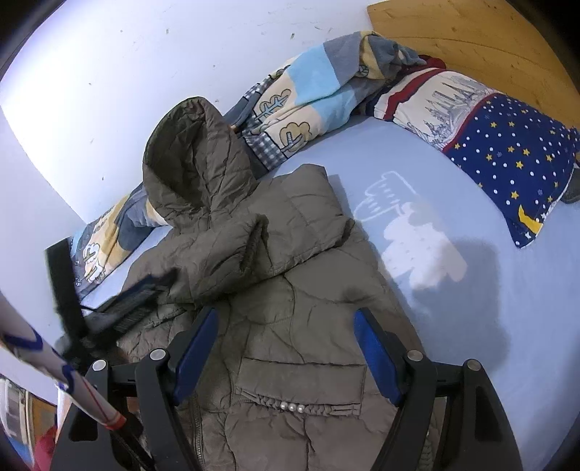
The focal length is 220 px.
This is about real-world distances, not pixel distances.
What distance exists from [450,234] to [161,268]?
0.468 meters

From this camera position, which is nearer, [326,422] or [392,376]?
[392,376]

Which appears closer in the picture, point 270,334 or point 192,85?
point 270,334

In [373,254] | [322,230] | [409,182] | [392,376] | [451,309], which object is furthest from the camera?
[409,182]

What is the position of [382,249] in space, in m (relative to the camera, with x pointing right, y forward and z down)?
(0.130, 0.281, 0.000)

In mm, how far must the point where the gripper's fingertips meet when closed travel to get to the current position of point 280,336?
126

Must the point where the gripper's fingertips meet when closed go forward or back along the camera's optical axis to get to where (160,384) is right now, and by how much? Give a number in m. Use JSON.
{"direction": "back", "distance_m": 0.073}

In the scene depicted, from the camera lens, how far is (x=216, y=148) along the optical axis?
0.420 m

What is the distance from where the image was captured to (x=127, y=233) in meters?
0.603

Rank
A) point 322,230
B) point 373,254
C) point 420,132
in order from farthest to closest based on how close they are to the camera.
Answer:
point 420,132 > point 322,230 > point 373,254

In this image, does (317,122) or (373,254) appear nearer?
(373,254)

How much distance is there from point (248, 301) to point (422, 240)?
0.249 m

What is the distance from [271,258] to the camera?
30.5cm

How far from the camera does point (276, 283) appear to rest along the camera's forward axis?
11.47 inches

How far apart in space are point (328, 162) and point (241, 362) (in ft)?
1.399

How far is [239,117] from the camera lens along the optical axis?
0.568 m

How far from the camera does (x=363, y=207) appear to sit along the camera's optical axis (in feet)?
1.117

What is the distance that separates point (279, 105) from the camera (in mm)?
518

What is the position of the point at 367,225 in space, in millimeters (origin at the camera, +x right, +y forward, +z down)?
(121, 316, -36)

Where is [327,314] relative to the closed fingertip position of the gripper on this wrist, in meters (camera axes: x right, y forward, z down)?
(0.043, 0.101, 0.033)

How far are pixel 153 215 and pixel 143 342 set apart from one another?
0.400 metres

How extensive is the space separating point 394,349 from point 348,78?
1.900ft

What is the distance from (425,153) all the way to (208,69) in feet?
2.887

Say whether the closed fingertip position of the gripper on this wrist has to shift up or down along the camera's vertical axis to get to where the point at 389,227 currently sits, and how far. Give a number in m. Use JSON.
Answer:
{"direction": "up", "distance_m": 0.069}

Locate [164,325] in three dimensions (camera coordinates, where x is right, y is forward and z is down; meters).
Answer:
(-0.204, 0.320, 0.128)

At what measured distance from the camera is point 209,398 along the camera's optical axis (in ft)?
0.706

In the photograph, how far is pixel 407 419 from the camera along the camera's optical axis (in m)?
0.042
